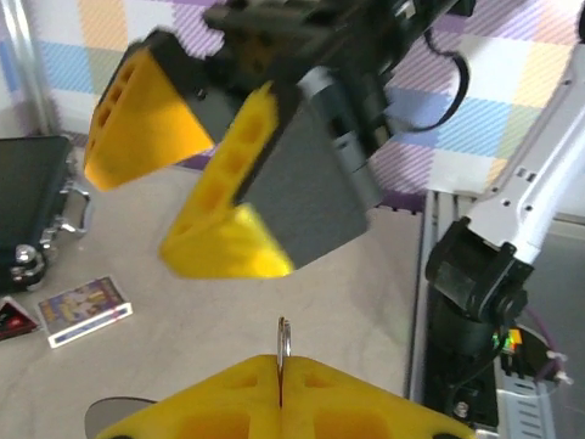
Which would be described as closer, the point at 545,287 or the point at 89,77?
the point at 545,287

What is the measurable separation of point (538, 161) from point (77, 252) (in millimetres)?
543

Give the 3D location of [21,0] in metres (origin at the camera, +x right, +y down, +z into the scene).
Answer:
(-0.459, -0.370, 0.773)

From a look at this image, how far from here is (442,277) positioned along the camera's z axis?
0.457 meters

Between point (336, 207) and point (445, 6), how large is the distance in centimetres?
11.7

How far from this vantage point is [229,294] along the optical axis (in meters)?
0.576

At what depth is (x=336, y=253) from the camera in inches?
25.63

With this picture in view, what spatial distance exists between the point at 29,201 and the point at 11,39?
15.32 inches

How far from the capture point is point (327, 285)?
1.962 ft

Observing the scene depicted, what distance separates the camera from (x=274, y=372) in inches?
3.29

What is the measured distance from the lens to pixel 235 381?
0.266 feet

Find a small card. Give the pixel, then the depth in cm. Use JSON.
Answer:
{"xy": [83, 309], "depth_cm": 51.7}

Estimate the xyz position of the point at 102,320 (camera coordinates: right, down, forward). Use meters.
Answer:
(-0.208, 0.110, 0.517)

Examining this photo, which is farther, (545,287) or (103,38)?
(103,38)

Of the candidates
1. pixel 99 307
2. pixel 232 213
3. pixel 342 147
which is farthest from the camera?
pixel 99 307

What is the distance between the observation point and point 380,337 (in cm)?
53.8

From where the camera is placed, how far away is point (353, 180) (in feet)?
0.507

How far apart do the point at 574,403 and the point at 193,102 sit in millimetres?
478
